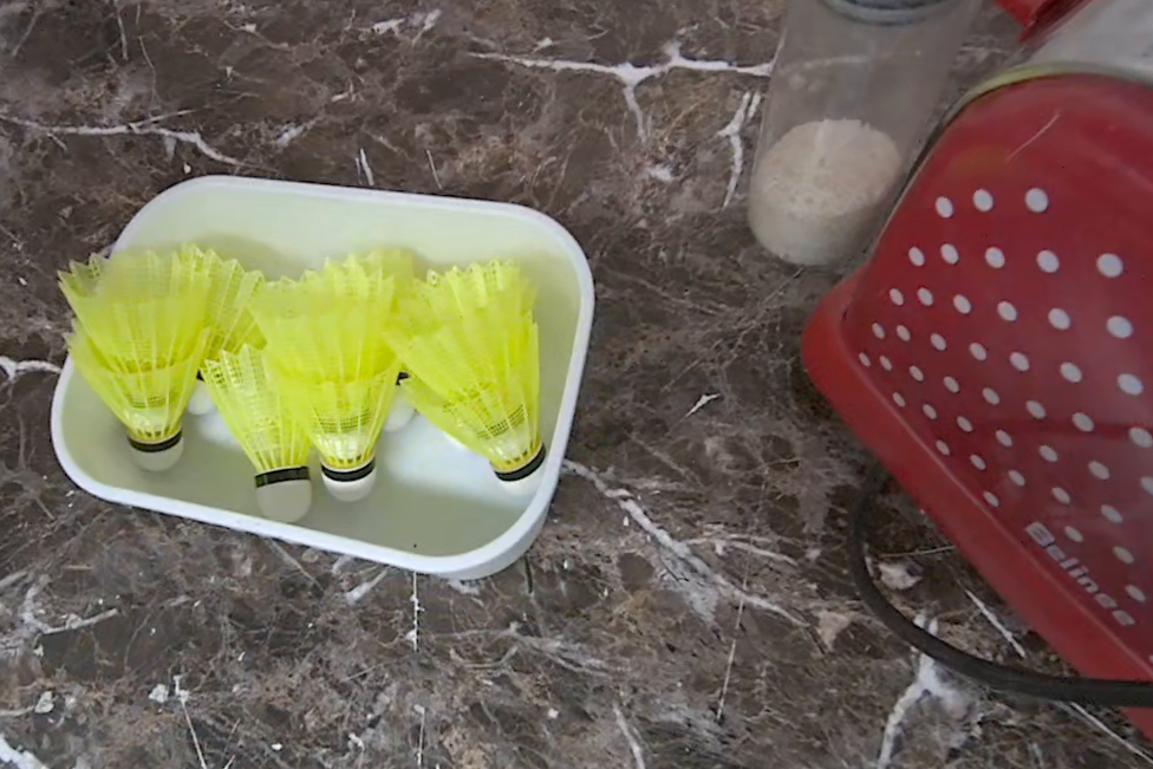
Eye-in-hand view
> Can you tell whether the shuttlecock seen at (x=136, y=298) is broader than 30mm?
yep
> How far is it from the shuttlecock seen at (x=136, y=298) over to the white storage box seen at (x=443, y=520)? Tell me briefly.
Best guess: 177mm.
